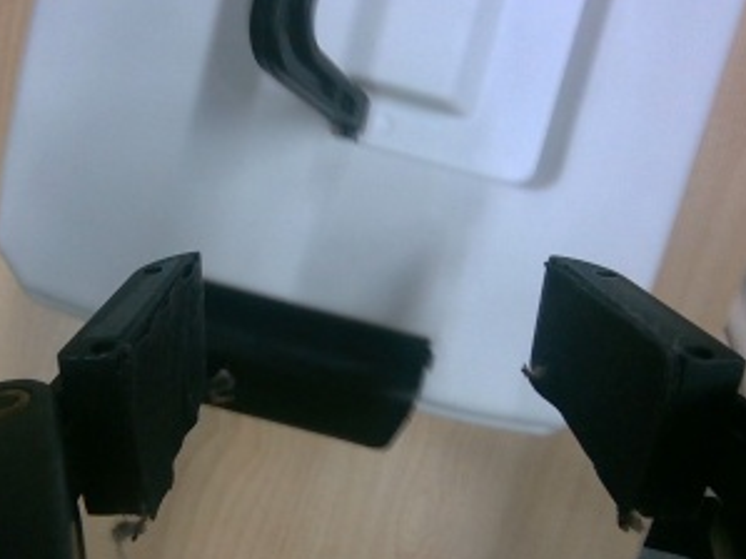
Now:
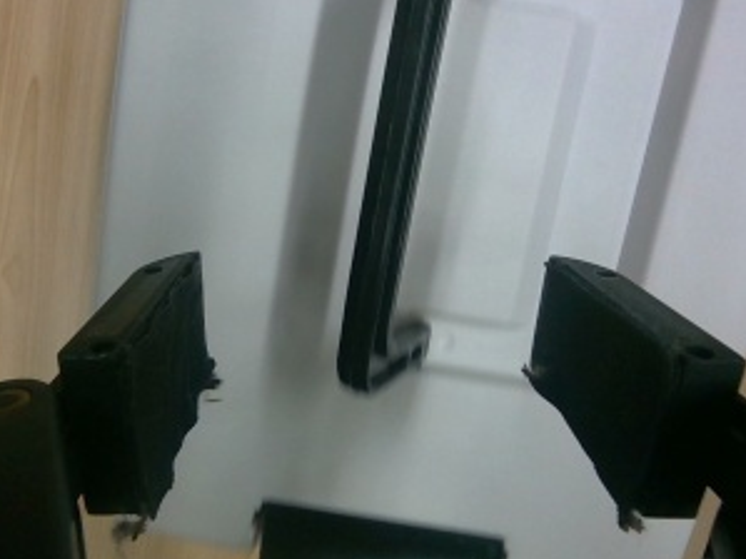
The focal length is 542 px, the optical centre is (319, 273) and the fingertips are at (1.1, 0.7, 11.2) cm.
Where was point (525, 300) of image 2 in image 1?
[466, 85]
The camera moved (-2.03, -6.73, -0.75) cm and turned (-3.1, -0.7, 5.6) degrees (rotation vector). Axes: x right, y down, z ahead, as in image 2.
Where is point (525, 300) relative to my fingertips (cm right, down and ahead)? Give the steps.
Same point in image 1: (466, 85)
Lens distortion: small
Without the rotation = (466, 85) rotated by (3.1, 0.7, -5.6) degrees = (455, 37)
Disparity in y = 37 - 300 = -263 px
Pixels from centre = 37 - 273 = -236 px
Depth = (focal length * move down - pixels from centre * move ahead) / disparity = (542 * (-6.73) - (-236) * (-0.75)) / (-263) = (-3647.66 - 177) / (-263) = -3824.66 / (-263) = 14.5 cm
Right of the camera = (x - centre x) * depth / focal length = (525 - 319) * 14.5 / 542 = 5.5 cm
Down from the camera = (y - centre y) * depth / focal length = (300 - 273) * 14.5 / 542 = 0.7 cm
From the fingertips = (right, down, depth) - fingertips = (5.5, 0.7, 14.5) - (1.1, 0.7, 11.2) = (4.4, 0.0, 3.3) cm
Between the fingers? no
